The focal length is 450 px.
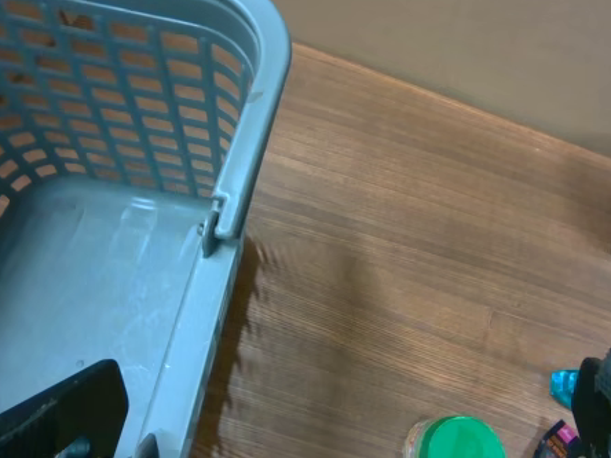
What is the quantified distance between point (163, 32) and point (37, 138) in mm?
206

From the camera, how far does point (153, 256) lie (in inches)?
18.68

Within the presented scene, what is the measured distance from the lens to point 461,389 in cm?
44.4

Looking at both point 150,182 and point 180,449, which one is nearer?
point 180,449

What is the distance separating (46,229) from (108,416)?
44.9cm

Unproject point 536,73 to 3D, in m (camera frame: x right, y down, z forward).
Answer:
(0.289, -0.195, 0.529)

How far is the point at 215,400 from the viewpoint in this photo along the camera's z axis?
435 mm

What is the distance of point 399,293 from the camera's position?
0.486m

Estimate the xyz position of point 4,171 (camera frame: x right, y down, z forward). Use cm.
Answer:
(-29.8, -5.8, 47.4)

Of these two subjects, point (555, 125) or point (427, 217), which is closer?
point (427, 217)

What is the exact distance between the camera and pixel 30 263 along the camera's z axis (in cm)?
46.6

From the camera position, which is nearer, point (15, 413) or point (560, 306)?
point (15, 413)

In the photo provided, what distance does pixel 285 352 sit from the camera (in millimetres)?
456

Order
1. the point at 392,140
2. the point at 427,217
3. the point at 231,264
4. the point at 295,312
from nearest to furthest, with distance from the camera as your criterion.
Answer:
the point at 231,264
the point at 295,312
the point at 427,217
the point at 392,140

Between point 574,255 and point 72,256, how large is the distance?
56.3 centimetres

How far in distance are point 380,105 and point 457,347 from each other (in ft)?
1.079

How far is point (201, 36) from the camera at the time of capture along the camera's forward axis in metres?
0.297

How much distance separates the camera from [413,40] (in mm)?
562

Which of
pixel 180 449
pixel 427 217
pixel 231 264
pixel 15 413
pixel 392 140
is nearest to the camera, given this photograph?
pixel 15 413

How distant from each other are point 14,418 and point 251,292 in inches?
16.13

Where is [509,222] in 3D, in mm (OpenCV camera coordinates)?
(254, -8, 530)

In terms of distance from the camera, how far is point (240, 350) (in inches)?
17.92

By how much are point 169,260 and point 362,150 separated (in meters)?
0.265
